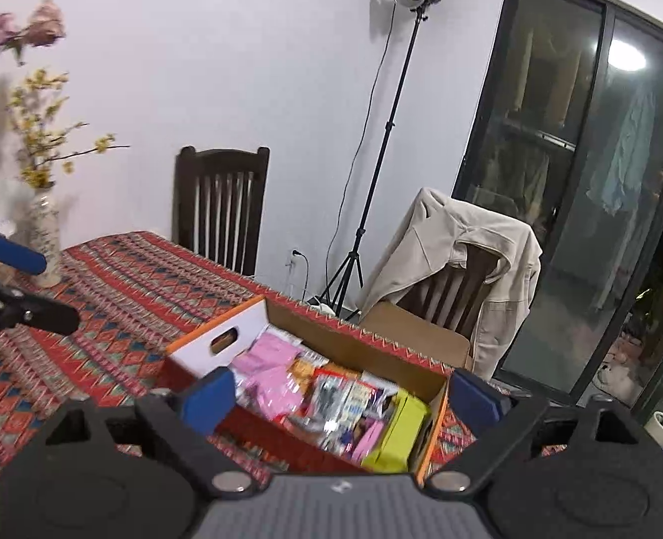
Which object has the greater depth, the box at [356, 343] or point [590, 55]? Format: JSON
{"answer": "point [590, 55]"}
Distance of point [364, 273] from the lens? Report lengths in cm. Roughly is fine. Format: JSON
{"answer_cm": 199}
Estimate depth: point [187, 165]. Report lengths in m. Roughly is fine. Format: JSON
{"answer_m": 0.92}
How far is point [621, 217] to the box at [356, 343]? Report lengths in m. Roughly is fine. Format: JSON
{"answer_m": 2.21}
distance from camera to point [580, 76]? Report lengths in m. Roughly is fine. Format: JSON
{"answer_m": 1.47}
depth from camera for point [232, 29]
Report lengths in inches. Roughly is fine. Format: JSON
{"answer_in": 35}
